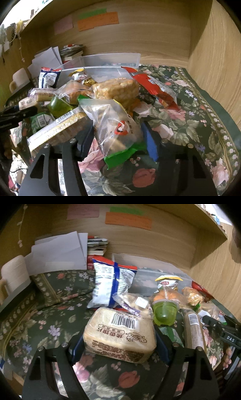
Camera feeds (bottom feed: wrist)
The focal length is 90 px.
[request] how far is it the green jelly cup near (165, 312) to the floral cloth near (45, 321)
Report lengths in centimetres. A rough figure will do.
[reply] Approx. 21 centimetres
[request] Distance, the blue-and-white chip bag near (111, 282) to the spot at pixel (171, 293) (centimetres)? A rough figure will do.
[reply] Approx. 12 centimetres
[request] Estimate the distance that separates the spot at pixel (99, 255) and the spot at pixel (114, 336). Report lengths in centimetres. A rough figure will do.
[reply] Approx. 28 centimetres
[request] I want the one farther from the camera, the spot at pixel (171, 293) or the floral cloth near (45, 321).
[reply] The spot at pixel (171, 293)
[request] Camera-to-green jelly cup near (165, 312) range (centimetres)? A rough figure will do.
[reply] Approx. 14 centimetres
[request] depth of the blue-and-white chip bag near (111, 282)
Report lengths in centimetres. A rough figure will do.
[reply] Approx. 15 centimetres
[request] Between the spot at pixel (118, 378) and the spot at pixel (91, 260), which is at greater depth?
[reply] The spot at pixel (91, 260)
